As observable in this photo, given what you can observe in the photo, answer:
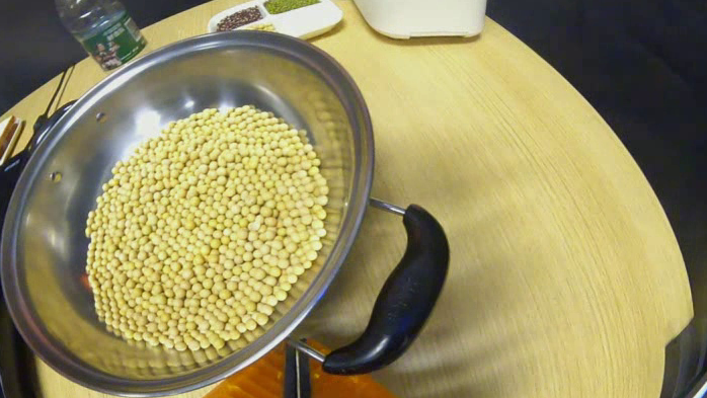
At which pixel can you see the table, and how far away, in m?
(534, 217), 0.191 m

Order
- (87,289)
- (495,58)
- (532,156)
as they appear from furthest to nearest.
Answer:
(495,58) > (532,156) > (87,289)

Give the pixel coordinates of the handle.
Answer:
(397, 298)

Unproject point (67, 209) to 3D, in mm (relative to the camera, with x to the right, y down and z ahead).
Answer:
(-223, 8, 183)

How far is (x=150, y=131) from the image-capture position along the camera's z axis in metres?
0.221

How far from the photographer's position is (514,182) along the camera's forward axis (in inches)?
8.06

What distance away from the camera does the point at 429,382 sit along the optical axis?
14.6 centimetres

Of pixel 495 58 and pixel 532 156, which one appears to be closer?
pixel 532 156

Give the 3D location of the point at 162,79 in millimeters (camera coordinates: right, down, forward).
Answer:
(-145, -109, 207)

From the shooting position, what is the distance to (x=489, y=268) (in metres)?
0.177

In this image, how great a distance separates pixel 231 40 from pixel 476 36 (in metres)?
0.256

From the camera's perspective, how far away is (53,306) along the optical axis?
133 millimetres

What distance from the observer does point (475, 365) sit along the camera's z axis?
0.488ft

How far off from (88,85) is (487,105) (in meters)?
0.542

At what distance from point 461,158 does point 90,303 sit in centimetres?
28.1

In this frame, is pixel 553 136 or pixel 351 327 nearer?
pixel 351 327

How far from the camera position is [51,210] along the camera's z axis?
172 millimetres

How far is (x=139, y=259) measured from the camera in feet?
0.565

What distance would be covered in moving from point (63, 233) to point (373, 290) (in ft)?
0.770
